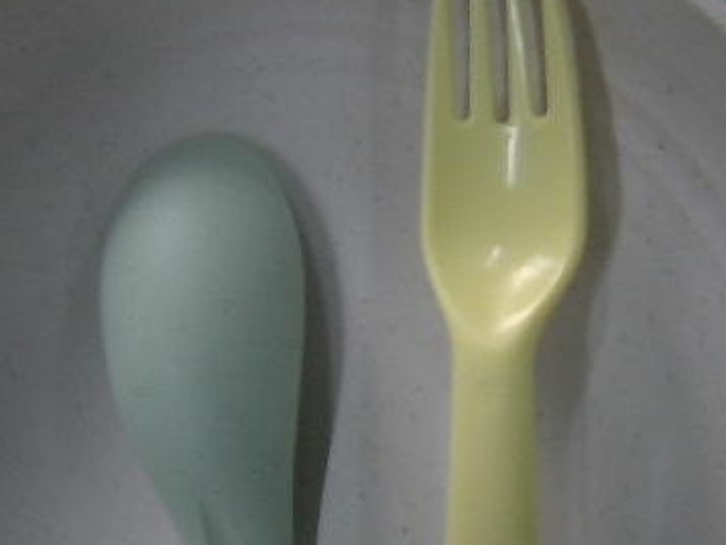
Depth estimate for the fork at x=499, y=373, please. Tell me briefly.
The camera is 147 mm from the fork at x=499, y=373.
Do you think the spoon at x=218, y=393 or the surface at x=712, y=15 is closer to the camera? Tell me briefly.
The surface at x=712, y=15 is closest.
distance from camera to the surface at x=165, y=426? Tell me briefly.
Roughly 151 mm.
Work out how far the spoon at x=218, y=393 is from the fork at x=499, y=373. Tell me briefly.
It's about 45 mm.
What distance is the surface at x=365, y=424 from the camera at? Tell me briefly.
159 mm from the camera.
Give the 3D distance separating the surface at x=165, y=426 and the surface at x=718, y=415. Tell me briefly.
Just about 88 mm.
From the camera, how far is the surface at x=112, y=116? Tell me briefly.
164 mm, roughly.
